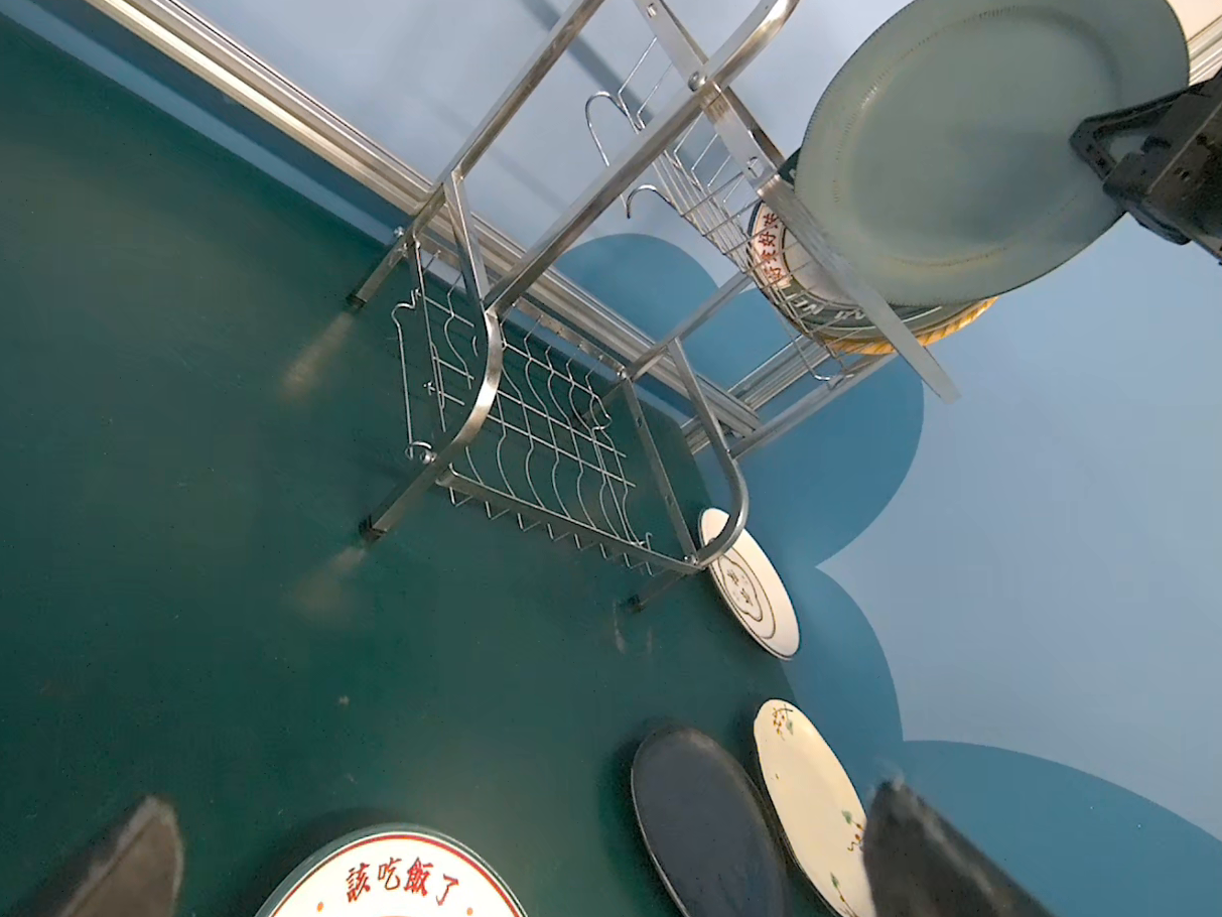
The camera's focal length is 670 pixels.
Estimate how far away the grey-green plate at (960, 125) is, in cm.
41.1
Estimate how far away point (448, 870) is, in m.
0.36
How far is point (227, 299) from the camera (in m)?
0.48
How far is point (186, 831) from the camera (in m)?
0.30
